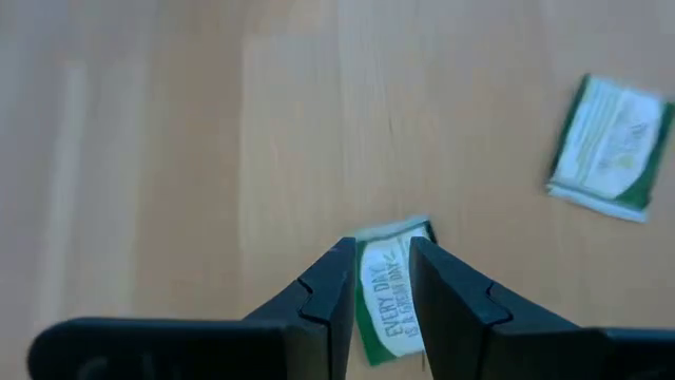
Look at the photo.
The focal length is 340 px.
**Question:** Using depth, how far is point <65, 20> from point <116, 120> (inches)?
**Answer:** 2.7 in

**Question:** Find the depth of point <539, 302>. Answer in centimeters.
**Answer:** 12.9 cm

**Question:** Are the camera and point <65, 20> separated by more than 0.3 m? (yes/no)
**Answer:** no

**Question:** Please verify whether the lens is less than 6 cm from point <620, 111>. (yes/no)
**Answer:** no

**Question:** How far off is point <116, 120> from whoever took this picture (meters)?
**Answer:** 0.164 m

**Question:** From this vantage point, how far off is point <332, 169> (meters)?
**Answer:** 0.148 m

